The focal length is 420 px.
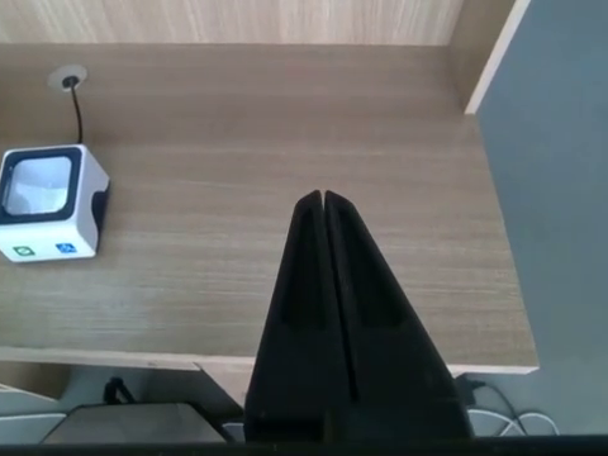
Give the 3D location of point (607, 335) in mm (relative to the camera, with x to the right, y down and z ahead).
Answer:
(875, 309, 1219)

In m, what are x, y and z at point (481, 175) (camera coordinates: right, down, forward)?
(0.227, -0.068, 0.536)

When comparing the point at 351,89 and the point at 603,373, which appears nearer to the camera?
the point at 351,89

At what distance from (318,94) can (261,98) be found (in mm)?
83

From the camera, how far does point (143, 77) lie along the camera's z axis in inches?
23.94

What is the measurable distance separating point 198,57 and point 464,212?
0.45m

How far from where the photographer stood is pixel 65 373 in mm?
1059

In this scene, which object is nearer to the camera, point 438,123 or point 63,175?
point 63,175

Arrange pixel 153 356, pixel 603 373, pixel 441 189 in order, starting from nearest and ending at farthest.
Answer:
pixel 153 356
pixel 441 189
pixel 603 373

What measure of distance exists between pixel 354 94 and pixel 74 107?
0.40 meters

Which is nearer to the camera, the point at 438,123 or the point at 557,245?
the point at 438,123

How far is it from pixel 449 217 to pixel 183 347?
1.108 feet

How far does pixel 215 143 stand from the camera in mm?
546

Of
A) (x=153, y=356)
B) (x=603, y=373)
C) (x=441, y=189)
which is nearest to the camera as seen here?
(x=153, y=356)

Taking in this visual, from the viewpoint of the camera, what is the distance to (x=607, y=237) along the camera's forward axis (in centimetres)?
138.8

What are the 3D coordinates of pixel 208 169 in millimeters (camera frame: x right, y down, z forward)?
(-123, -76, 524)

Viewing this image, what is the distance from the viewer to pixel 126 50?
2.095ft

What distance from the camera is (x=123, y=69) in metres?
0.62

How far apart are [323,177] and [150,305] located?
255 millimetres

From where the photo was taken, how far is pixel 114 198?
496mm

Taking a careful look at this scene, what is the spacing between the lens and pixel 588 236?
4.550ft

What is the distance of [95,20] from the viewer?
605 mm

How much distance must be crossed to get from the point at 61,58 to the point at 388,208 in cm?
55.4
